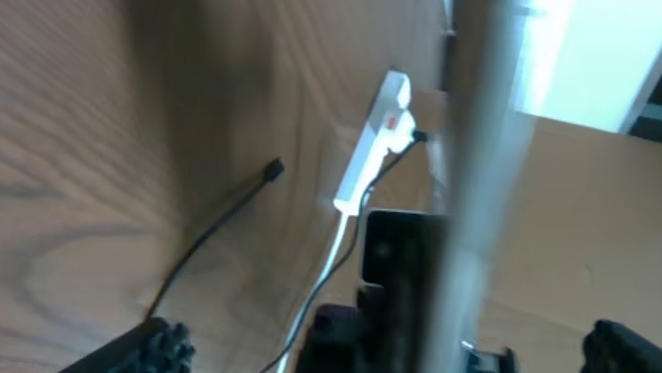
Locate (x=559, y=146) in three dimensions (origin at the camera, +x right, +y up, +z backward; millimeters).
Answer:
(508, 89, -1064)

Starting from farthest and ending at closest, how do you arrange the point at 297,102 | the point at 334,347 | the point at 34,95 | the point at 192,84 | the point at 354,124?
the point at 354,124 > the point at 297,102 > the point at 192,84 > the point at 34,95 > the point at 334,347

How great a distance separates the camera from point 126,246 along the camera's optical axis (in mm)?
354

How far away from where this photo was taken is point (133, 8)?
0.979 ft

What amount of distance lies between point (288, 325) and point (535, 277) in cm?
59.1

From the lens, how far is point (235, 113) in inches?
16.40

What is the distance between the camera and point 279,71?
0.453 m

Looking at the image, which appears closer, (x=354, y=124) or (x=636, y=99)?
(x=354, y=124)

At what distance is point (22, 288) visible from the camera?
29.3 centimetres

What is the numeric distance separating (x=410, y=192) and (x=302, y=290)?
424 millimetres

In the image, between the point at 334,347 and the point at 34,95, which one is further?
the point at 34,95

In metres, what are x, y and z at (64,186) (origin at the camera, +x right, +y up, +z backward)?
(-0.146, 0.000, -0.295)

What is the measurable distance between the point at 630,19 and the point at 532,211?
0.459 meters

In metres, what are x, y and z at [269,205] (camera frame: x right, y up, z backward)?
(-0.059, -0.018, -0.513)

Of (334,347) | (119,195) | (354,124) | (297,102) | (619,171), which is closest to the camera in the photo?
(334,347)

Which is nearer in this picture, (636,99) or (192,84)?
(192,84)

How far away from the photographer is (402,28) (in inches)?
27.77

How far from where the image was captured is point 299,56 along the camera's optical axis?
1.559 feet

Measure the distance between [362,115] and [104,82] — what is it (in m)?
0.404

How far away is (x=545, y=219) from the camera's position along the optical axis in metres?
1.027

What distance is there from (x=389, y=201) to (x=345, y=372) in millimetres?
688

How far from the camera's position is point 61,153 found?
28.8 cm

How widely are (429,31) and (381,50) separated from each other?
216 millimetres
